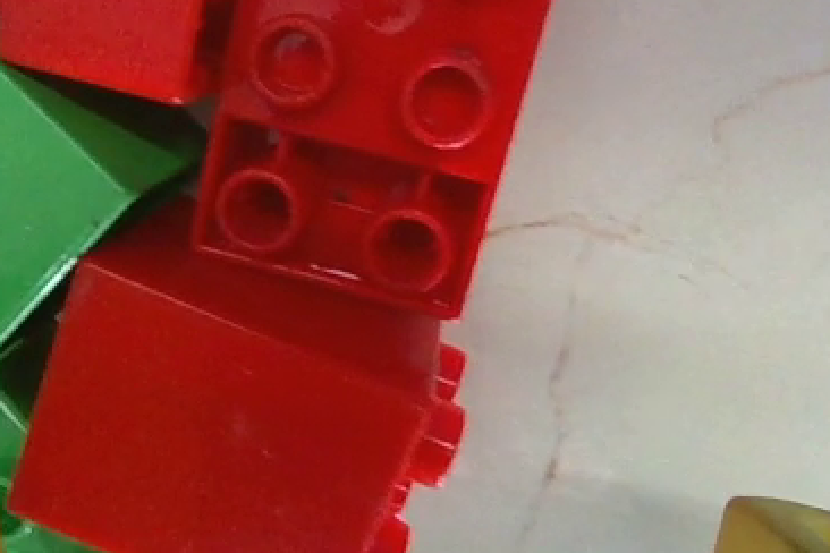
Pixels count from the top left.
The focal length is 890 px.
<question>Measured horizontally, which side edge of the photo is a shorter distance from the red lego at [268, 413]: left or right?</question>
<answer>left</answer>
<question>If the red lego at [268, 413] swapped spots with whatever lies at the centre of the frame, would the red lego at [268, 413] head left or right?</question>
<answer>right</answer>
